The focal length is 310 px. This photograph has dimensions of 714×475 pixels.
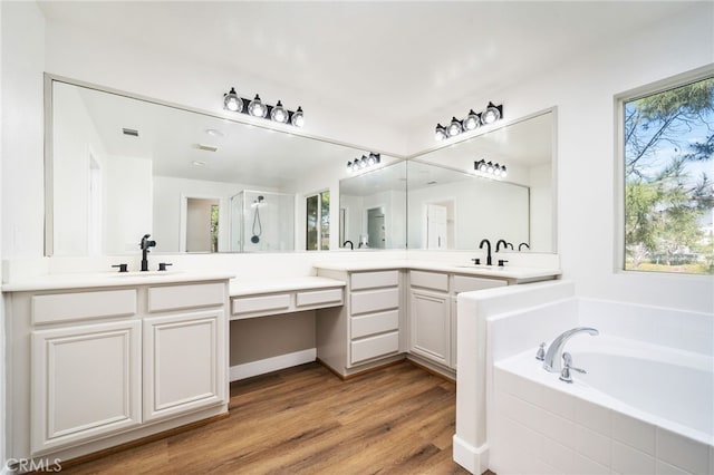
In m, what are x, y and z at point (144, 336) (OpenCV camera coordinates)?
(-1.16, 0.54, 1.69)

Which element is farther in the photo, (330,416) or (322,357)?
(322,357)

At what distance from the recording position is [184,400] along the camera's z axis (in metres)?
1.79

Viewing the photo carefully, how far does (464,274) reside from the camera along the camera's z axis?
238 cm

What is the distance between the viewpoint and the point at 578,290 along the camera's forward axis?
224cm

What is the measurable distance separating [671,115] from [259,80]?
2.95m

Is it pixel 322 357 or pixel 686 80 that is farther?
pixel 322 357

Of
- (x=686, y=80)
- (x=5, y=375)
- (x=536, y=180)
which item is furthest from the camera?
(x=536, y=180)

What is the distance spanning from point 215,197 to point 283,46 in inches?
49.2

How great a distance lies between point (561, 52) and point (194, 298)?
302cm

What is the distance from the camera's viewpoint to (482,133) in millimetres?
2857

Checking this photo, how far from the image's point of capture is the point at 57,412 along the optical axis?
149 cm

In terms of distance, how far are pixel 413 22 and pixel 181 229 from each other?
2.15 meters

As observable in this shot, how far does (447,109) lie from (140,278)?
296 cm

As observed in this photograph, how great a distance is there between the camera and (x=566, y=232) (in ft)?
7.55

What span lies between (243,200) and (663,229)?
3.00 m

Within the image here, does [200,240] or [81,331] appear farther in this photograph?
[200,240]

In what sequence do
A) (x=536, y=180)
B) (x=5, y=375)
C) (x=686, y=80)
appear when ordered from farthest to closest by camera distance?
1. (x=536, y=180)
2. (x=686, y=80)
3. (x=5, y=375)

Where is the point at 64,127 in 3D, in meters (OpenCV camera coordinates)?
(-1.85, -0.69, 1.94)

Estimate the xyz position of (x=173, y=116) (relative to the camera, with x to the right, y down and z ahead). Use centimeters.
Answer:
(-137, -90, 230)

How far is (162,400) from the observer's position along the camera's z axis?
173 centimetres

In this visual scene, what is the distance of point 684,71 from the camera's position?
72.5 inches

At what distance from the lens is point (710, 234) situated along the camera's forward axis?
180 cm
